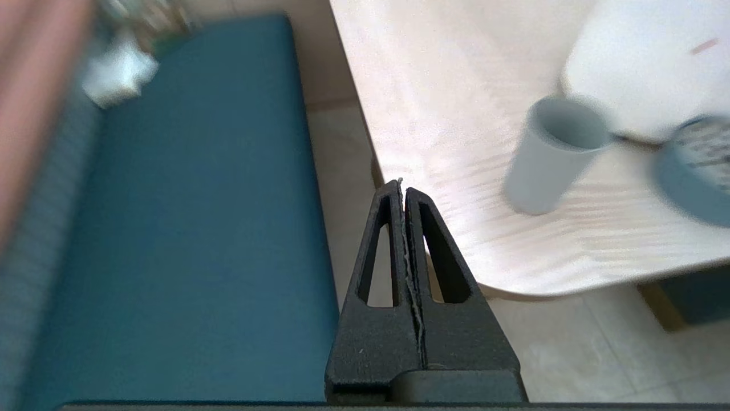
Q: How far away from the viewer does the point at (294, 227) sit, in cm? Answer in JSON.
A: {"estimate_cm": 72.6}
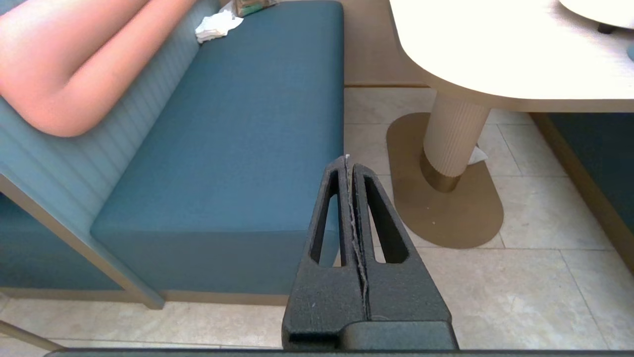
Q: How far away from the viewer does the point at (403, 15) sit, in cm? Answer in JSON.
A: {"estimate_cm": 55.3}
